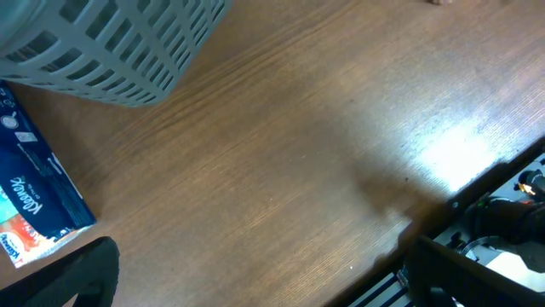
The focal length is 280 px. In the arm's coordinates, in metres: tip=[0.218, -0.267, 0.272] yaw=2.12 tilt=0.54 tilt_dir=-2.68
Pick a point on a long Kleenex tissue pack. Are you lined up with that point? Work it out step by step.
Long Kleenex tissue pack: pixel (46, 214)
Spot straight below the gripper: (261, 195)
Error right in the picture: about -0.242 m
Error up in the picture: about -0.020 m
Picture right, in the arm's axes = (cos(yaw), sin(yaw)) = (cos(2.12), sin(2.12)) = (-0.522, 0.853)
Picture up, in the arm's axes = (-sin(yaw), cos(yaw)) = (-0.853, -0.522)
Move = error right * picture right + error up * picture up = -0.242 * (-0.522, 0.853) + (-0.020) * (-0.853, -0.522) = (0.143, -0.196) m
Target = tip + move = (0.218, -0.267) + (0.143, -0.196) = (0.361, -0.463) m
Distance to move = sqrt(0.143^2 + (-0.196)^2) = 0.243 m
Lined up (within 0.02 m)? 0.243 >= 0.02, so no
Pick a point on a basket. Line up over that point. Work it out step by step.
Basket: pixel (106, 51)
Spot straight below the gripper: (261, 195)
Error right in the picture: about -0.109 m
Error up in the picture: about 0.109 m
Picture right, in the arm's axes = (cos(yaw), sin(yaw)) = (cos(2.12), sin(2.12)) = (-0.522, 0.853)
Picture up, in the arm's axes = (-sin(yaw), cos(yaw)) = (-0.853, -0.522)
Move = error right * picture right + error up * picture up = -0.109 * (-0.522, 0.853) + 0.109 * (-0.853, -0.522) = (-0.036, -0.150) m
Target = tip + move = (0.218, -0.267) + (-0.036, -0.150) = (0.182, -0.417) m
Distance to move = sqrt((-0.036)^2 + (-0.150)^2) = 0.154 m
Lined up before the move (within 0.02 m)? 0.154 >= 0.02, so no
